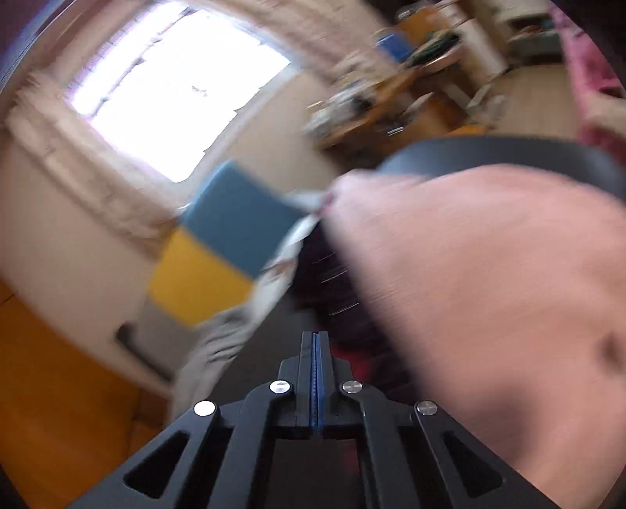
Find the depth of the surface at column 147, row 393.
Around 51.5 in.
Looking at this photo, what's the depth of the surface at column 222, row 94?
Around 41.4 in.
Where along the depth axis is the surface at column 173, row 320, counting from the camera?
Around 43.4 in.
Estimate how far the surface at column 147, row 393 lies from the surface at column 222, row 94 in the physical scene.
Around 80.7 in.
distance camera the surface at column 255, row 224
Around 40.9 in.
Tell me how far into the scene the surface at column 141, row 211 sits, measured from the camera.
Around 38.7 in.
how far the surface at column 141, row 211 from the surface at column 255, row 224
Around 24.7 in.
